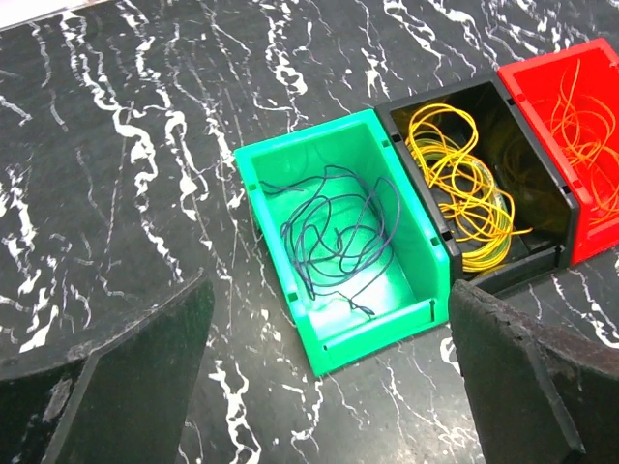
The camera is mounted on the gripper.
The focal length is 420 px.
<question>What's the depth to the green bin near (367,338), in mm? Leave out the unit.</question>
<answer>317</answer>
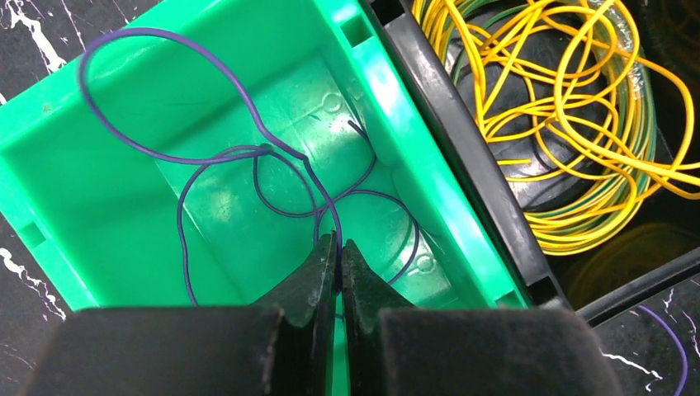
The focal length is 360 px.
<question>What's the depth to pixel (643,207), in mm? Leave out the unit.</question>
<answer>168</answer>
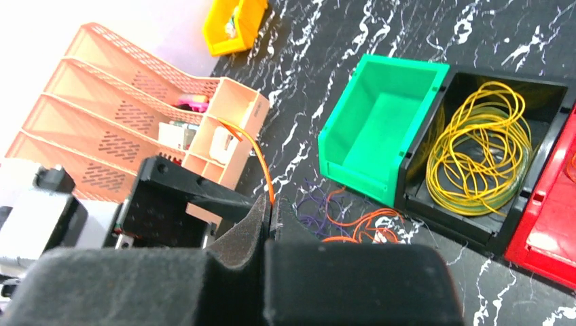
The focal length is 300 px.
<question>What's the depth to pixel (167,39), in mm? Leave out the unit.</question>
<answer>718</answer>
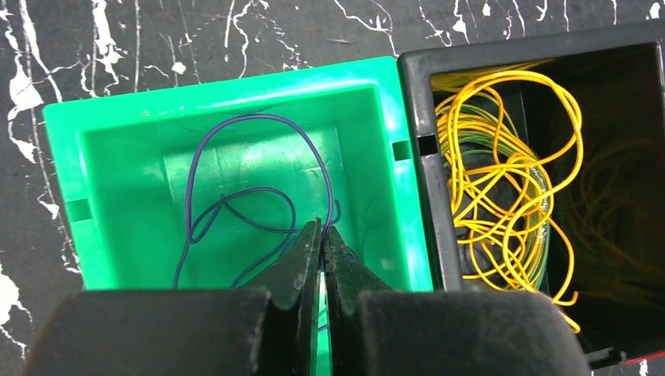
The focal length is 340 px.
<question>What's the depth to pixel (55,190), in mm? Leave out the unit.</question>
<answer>181</answer>
